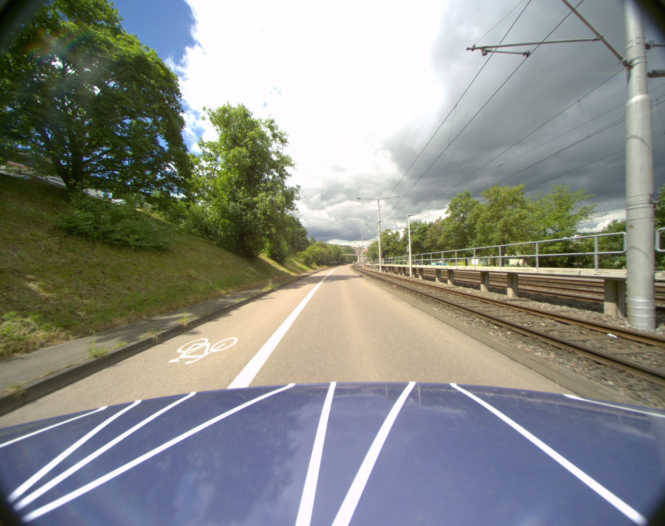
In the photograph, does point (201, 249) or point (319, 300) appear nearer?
point (319, 300)

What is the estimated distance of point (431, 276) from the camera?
2258 cm

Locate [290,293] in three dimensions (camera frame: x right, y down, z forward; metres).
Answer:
(-2.52, 1.60, 13.49)

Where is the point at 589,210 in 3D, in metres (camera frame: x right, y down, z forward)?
(34.98, -7.46, 32.00)

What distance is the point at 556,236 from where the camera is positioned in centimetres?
3112

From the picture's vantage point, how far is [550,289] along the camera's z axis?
10.4 meters

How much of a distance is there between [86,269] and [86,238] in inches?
70.3

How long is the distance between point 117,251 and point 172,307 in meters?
3.81

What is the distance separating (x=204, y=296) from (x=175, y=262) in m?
3.14

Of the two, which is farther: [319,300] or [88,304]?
[319,300]

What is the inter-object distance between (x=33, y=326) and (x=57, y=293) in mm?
1520

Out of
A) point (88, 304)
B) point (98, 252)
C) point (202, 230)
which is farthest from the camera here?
point (202, 230)

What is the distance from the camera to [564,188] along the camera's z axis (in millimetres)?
31723

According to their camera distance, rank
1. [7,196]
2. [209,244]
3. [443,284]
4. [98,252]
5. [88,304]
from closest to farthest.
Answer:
[88,304] < [98,252] < [7,196] < [443,284] < [209,244]

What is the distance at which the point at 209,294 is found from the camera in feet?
33.8

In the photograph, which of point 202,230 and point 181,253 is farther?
point 202,230

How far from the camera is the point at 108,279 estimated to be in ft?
24.1

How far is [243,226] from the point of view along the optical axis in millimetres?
19591

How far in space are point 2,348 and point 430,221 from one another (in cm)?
5044

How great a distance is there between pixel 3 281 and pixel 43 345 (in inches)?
98.6

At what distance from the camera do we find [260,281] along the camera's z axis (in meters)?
17.3

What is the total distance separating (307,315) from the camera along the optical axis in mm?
7701

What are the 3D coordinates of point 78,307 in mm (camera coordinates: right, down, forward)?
(-6298, 1027, 5764)
